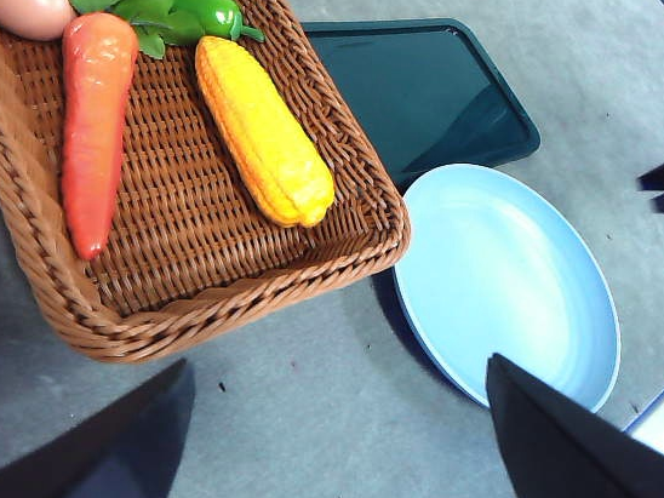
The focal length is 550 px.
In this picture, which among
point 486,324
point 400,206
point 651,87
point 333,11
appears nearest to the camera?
point 400,206

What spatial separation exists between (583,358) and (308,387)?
0.223 meters

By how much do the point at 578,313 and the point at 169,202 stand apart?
0.323 metres

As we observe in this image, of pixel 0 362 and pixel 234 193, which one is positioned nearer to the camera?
pixel 0 362

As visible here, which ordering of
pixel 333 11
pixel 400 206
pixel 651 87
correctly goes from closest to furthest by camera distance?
pixel 400 206 → pixel 333 11 → pixel 651 87

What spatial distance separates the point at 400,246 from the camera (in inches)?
12.36

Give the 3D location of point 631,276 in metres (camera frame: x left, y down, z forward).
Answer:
(-0.276, 0.026, 0.504)

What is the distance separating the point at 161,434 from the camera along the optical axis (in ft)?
0.344

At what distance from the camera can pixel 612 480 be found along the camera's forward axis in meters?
0.074

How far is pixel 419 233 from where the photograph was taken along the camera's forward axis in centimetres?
40.7

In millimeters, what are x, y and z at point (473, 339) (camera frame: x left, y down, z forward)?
(-98, 63, 384)

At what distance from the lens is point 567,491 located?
0.087 metres

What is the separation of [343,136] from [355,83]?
0.131 m

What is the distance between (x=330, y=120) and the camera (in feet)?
1.128

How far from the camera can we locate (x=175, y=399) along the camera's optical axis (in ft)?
0.361

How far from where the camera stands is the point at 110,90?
0.967ft

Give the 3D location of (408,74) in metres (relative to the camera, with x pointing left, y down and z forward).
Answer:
(-0.069, -0.157, 0.490)

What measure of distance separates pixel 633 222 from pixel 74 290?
1.705 ft

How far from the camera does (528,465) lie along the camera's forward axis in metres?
0.100

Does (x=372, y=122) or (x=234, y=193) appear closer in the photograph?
(x=234, y=193)

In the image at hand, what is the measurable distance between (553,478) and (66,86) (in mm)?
296

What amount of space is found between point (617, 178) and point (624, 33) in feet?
1.024

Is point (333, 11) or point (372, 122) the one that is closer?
point (372, 122)
